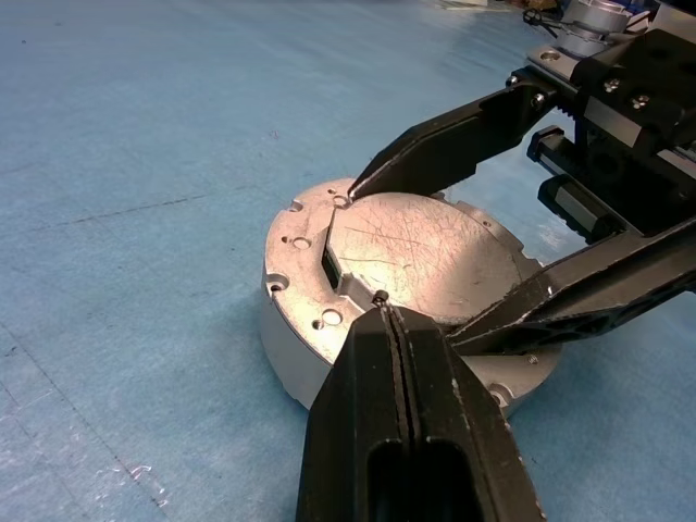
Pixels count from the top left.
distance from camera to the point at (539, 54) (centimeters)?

14.9 cm.

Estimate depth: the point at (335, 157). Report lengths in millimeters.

246 mm.

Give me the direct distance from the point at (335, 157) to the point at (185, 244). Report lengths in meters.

0.113 m.

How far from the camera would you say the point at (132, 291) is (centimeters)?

14.1 cm.

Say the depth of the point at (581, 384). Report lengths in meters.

0.159 m.

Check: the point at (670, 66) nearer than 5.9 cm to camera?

No.

